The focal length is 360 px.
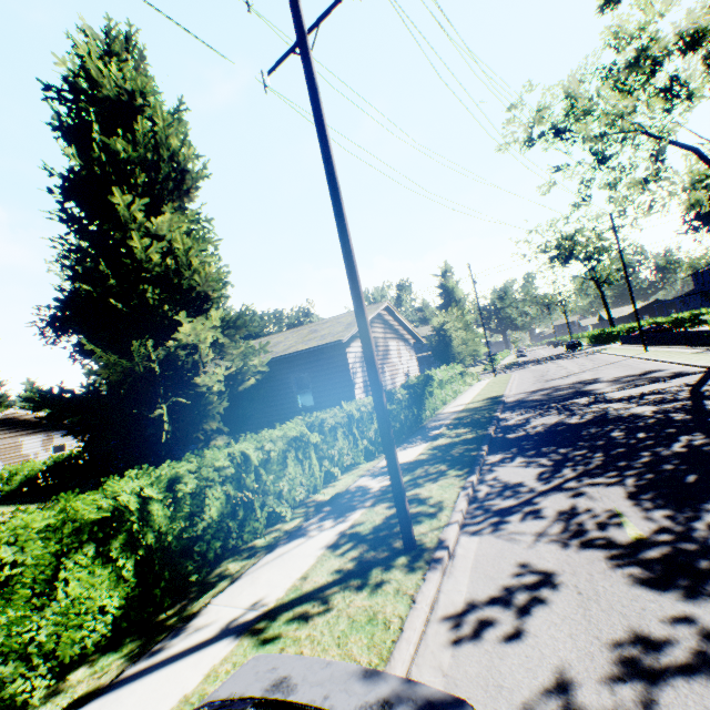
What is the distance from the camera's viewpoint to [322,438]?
34.1 ft

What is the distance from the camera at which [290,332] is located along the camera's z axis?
2162 cm

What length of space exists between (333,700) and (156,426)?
47.3 ft

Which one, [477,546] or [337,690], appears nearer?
[337,690]

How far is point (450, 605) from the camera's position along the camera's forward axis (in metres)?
4.28

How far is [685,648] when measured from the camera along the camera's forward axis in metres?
3.10

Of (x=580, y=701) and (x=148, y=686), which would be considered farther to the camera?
(x=148, y=686)

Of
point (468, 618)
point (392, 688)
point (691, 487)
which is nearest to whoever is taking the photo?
point (392, 688)

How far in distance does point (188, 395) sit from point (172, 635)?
1004 cm

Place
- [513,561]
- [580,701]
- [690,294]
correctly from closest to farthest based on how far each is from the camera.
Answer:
[580,701]
[513,561]
[690,294]

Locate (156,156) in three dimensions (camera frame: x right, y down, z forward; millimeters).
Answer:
(-7931, -7931, 14219)

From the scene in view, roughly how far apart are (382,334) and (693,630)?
667 inches

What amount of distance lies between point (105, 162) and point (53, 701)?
16.5 metres

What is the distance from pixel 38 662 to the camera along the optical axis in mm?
4113

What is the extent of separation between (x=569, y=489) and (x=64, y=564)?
804cm

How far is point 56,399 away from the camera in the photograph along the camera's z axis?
12.8 metres

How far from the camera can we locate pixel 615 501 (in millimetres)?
5898

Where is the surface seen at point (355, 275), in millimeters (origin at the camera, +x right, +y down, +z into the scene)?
(9, -1293, 5789)

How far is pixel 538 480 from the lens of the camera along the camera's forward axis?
294 inches

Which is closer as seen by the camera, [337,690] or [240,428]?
[337,690]

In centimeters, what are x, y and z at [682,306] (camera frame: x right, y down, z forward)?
(6730, -991, 7288)

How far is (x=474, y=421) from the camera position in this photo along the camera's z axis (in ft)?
49.1

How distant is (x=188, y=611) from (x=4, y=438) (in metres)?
30.8
